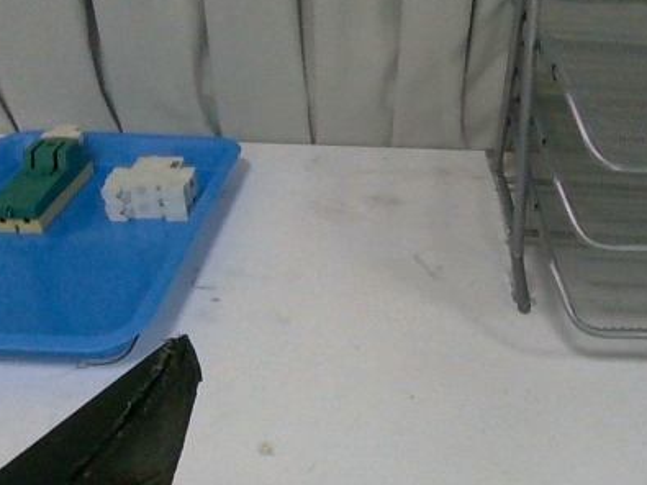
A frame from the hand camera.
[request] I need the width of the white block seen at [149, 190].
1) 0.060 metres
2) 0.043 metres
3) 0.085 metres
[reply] 3
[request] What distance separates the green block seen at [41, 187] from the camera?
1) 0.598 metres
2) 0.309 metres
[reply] 1
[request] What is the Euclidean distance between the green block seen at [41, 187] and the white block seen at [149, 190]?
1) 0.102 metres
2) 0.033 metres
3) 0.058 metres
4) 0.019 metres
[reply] 1
